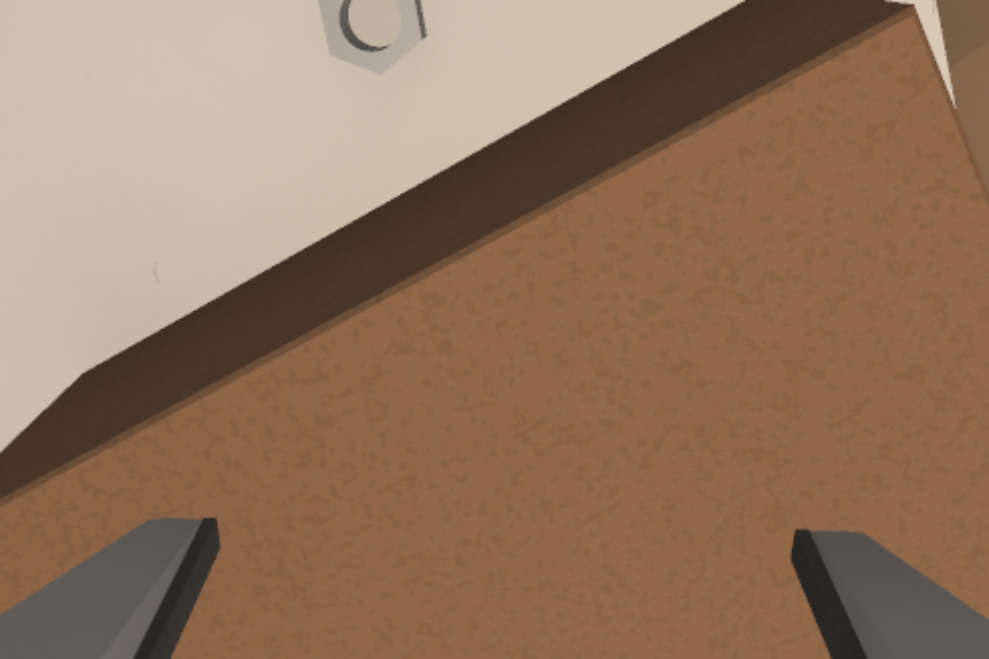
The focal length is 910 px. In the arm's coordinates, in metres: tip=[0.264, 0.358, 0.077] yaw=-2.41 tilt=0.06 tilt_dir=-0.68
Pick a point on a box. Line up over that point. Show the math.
Box: at (601, 389)
Going straight down, the gripper lands at: (506, 480)
Error right in the picture ≈ 0.012 m
Error up in the picture ≈ 0.013 m
Picture right, in the arm's axes = (cos(yaw), sin(yaw)) = (cos(-2.41), sin(-2.41)) = (-0.744, -0.668)
Picture up, in the arm's axes = (-sin(yaw), cos(yaw)) = (0.668, -0.744)
Move = error right × picture right + error up × picture up = 0.012 × (-0.744, -0.668) + 0.013 × (0.668, -0.744) = (0.000, -0.018) m
New position = tip + move = (0.264, 0.358) + (0.000, -0.018) = (0.264, 0.340) m
Distance to move = √(0.000² + (-0.018)²) = 0.018 m
Lined up to begin with (within 0.02 m)? 0.018 < 0.02, so yes
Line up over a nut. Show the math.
Nut: at (341, 25)
Going straight down, the gripper lands at: (506, 480)
Error right in the picture ≈ -0.030 m
Error up in the picture ≈ 0.054 m
Picture right, in the arm's axes = (cos(yaw), sin(yaw)) = (cos(-2.41), sin(-2.41)) = (-0.744, -0.668)
Picture up, in the arm's axes = (-sin(yaw), cos(yaw)) = (0.668, -0.744)
Move = error right × picture right + error up × picture up = -0.030 × (-0.744, -0.668) + 0.054 × (0.668, -0.744) = (0.058, -0.020) m
New position = tip + move = (0.264, 0.358) + (0.058, -0.020) = (0.322, 0.338) m
Distance to move = √(0.058² + (-0.020)²) = 0.061 m
Lined up to begin with (within 0.02 m)? 0.061 ≥ 0.02, so no
